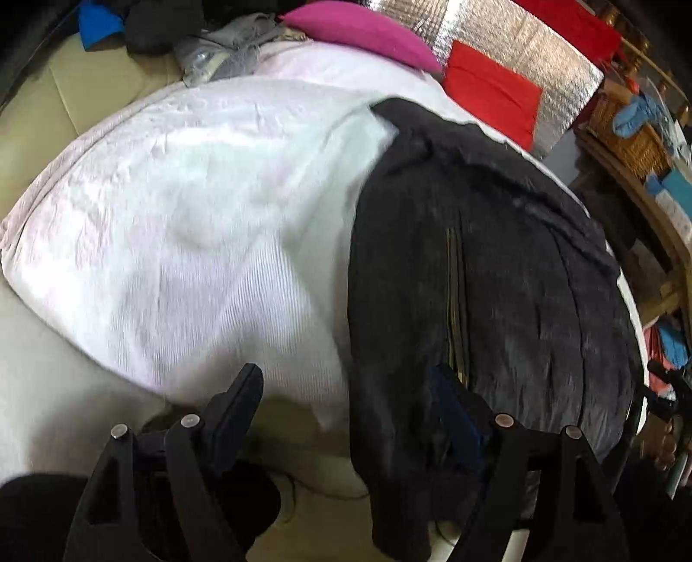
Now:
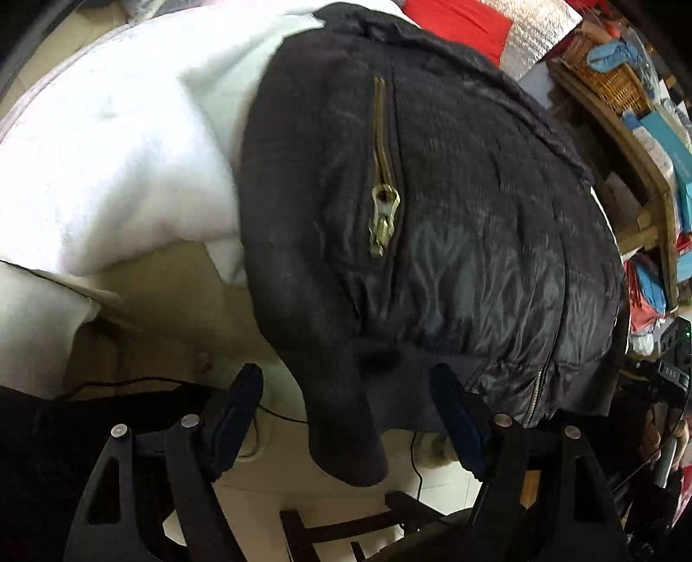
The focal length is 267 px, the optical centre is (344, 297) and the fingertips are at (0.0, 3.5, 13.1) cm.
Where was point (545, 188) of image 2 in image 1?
[576, 318]
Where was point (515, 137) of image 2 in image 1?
[556, 267]
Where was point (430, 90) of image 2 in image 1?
[489, 235]
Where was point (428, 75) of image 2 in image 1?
[485, 208]
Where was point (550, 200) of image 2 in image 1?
[579, 329]
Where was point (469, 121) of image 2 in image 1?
[519, 267]
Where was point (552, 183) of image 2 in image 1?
[583, 306]
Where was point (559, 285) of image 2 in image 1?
[574, 412]
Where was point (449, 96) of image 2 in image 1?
[504, 236]
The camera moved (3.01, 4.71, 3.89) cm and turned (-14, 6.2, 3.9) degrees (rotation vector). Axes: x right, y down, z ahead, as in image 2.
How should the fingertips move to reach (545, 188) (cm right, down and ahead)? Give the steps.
Same point in image 1: (576, 318)
Lens distortion: too large to triangulate
Depth: about 15.5 cm
Right of the camera: about 16.1 cm
Down from the camera: about -8.8 cm
Offset = (right, down, depth) - fingertips = (16.1, -8.8, 15.5) - (0.0, 3.5, 13.1) = (16.1, -12.3, 2.4) cm
Would closing now pinch that exact spot? no
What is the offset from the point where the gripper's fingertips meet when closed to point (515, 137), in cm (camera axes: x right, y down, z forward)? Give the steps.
Same point in image 1: (556, 267)
Lens distortion: too large to triangulate
Depth: about 17.0 cm
Right of the camera: about 15.4 cm
Down from the camera: about -14.4 cm
Offset = (right, down, depth) - fingertips = (15.4, -14.4, 17.0) - (0.0, 3.5, 13.1) = (15.4, -17.9, 3.9) cm
Would closing now pinch that exact spot? no
